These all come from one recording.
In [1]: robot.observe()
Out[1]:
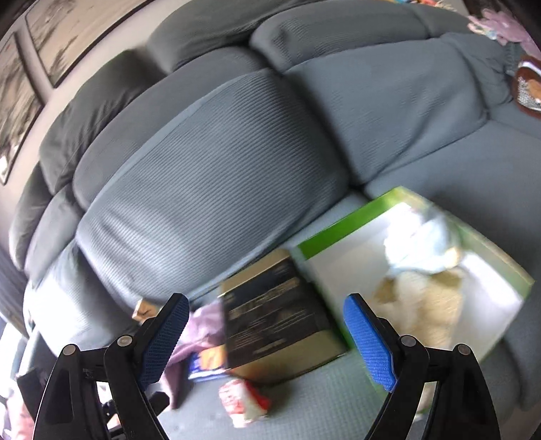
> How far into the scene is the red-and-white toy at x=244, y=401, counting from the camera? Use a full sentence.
Looking through the camera, the red-and-white toy at x=244, y=401 is about 196 millimetres away.
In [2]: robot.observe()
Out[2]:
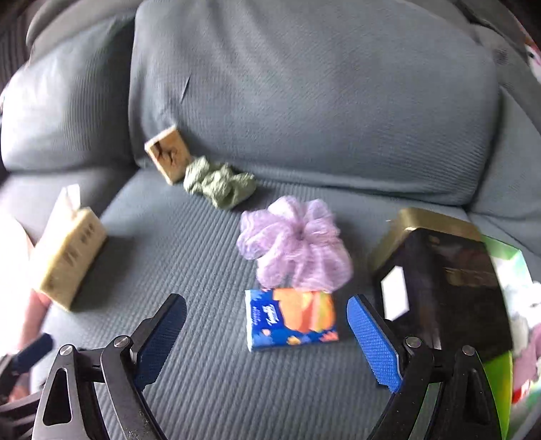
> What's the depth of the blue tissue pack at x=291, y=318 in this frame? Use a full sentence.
The distance between the lens and the blue tissue pack at x=291, y=318 is 174 millimetres.
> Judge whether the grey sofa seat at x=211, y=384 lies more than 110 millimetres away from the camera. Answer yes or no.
yes
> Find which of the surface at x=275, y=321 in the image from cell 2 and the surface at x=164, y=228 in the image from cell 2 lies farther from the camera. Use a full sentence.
Between the surface at x=275, y=321 in the image from cell 2 and the surface at x=164, y=228 in the image from cell 2, the object deeper in the scene is the surface at x=164, y=228 in the image from cell 2.
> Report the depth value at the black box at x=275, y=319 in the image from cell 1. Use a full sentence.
The photo places the black box at x=275, y=319 in the image from cell 1 at a depth of 211 millimetres.
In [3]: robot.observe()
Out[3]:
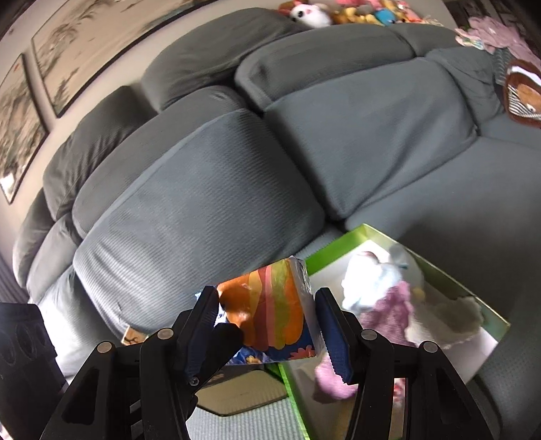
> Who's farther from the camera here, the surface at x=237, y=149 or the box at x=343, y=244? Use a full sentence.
Between the surface at x=237, y=149 and the box at x=343, y=244, the one lying at greater depth is the surface at x=237, y=149.
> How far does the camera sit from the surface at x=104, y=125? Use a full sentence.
From where the picture was taken, the surface at x=104, y=125 is about 527 millimetres away.
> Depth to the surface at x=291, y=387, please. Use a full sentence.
From the lens, the surface at x=291, y=387 is about 153 millimetres away.
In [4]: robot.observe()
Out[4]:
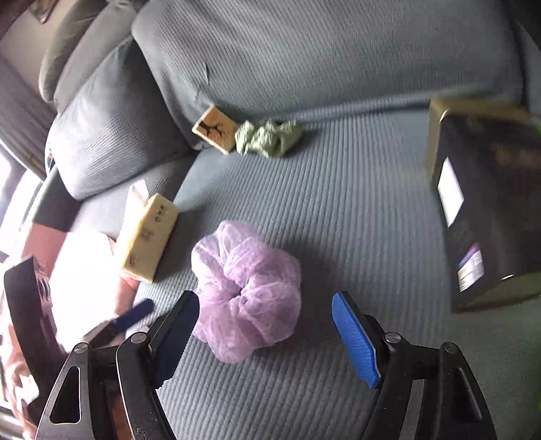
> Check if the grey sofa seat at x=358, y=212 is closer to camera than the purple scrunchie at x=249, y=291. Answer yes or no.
no
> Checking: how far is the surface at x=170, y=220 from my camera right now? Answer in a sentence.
The distance between the camera and the surface at x=170, y=220 comes out to 289 millimetres.
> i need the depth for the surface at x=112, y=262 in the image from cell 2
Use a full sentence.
The distance between the lens and the surface at x=112, y=262 in the image from cell 2 is 226 millimetres.
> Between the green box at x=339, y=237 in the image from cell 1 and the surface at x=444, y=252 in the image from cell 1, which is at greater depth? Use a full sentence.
For the green box at x=339, y=237 in the image from cell 1 versus the surface at x=444, y=252 in the image from cell 1, the deeper object is the green box at x=339, y=237 in the image from cell 1.
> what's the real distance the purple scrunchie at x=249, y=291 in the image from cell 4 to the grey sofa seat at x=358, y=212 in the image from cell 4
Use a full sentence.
As the crow flies, the purple scrunchie at x=249, y=291 in the image from cell 4 to the grey sofa seat at x=358, y=212 in the image from cell 4 is 120 millimetres.
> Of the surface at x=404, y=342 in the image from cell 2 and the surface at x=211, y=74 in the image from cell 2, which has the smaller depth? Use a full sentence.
Checking the surface at x=404, y=342 in the image from cell 2 against the surface at x=211, y=74 in the image from cell 2, the one with less depth is the surface at x=404, y=342 in the image from cell 2.
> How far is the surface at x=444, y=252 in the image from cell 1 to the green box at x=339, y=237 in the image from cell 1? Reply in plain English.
Straight-line distance, the surface at x=444, y=252 in the image from cell 1 to the green box at x=339, y=237 in the image from cell 1: 159 millimetres.
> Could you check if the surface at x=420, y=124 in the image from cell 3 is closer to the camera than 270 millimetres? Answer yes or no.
no
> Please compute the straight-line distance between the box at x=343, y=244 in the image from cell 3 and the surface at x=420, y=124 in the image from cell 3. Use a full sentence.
Measured point to point, the box at x=343, y=244 in the image from cell 3 and the surface at x=420, y=124 in the image from cell 3 are 401 millimetres apart.
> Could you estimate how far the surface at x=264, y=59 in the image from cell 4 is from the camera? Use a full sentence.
The surface at x=264, y=59 in the image from cell 4 sits 238 millimetres from the camera.
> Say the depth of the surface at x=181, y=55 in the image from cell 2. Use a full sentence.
The surface at x=181, y=55 in the image from cell 2 appears at a camera distance of 226 millimetres.
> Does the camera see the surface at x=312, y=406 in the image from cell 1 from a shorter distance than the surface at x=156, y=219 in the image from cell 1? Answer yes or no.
yes
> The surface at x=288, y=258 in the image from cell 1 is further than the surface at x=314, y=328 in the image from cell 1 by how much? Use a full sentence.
Along the optical axis, the surface at x=288, y=258 in the image from cell 1 is offset behind the surface at x=314, y=328 in the image from cell 1 by 95 millimetres.
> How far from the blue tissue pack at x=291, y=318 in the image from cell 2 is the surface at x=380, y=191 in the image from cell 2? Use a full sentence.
Taking depth into account, the surface at x=380, y=191 in the image from cell 2 and the blue tissue pack at x=291, y=318 in the image from cell 2 are 230 millimetres apart.
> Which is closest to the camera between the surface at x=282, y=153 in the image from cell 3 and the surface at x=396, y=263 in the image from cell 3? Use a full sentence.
Comparing the surface at x=282, y=153 in the image from cell 3 and the surface at x=396, y=263 in the image from cell 3, the smaller distance from the camera belongs to the surface at x=396, y=263 in the image from cell 3.
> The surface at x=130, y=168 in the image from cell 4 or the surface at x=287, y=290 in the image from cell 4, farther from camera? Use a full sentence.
Of the surface at x=130, y=168 in the image from cell 4 and the surface at x=287, y=290 in the image from cell 4, the one farther from the camera is the surface at x=130, y=168 in the image from cell 4.
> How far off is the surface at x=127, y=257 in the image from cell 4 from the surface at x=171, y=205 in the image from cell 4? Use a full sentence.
The actual distance between the surface at x=171, y=205 in the image from cell 4 and the surface at x=127, y=257 in the image from cell 4 is close to 100 millimetres.
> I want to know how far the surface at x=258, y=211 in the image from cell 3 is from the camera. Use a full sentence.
The distance between the lens and the surface at x=258, y=211 in the image from cell 3 is 422 millimetres.
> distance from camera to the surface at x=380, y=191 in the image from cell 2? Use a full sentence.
The distance between the camera and the surface at x=380, y=191 in the image from cell 2 comes out to 300 millimetres.
